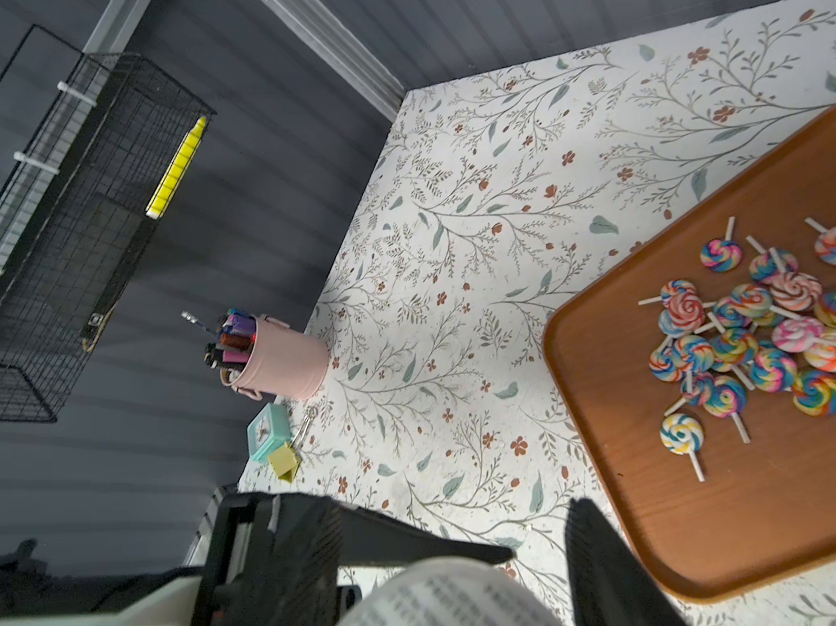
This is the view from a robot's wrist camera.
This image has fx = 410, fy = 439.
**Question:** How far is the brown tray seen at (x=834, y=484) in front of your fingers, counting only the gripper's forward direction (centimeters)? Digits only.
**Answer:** 10.6

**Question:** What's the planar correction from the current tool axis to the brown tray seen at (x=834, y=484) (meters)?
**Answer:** 0.219 to the right, 0.112 down

